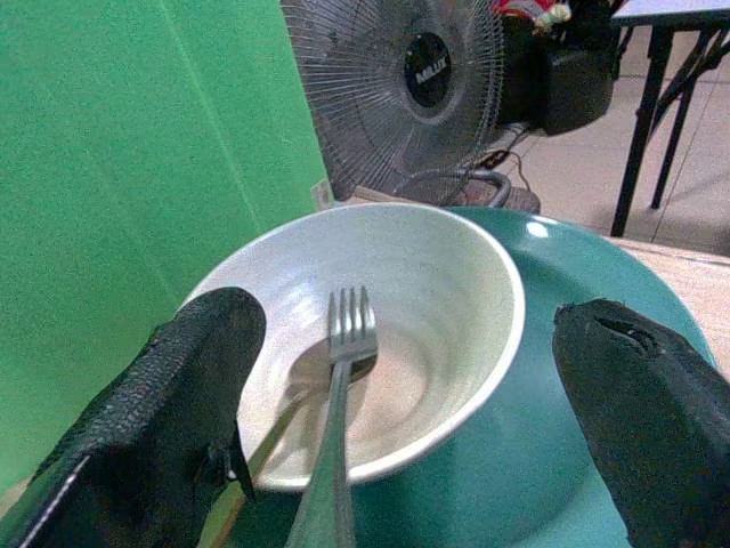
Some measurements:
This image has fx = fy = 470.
Question: What's the depth to point column 237, row 391 in millimetres?
Answer: Around 90 mm

Question: Point column 335, row 301 or point column 589, row 317: which one is farther away from the camera?
Answer: Point column 335, row 301

Question: Which is nearer in depth, point column 138, row 396 or point column 302, row 341?
Answer: Point column 138, row 396

Question: Estimate the distance from the camera to point column 695, row 264. Give it in millimetres.
Answer: Around 272 mm

Question: More than 360 mm between the camera and point column 353, row 268?
Answer: No

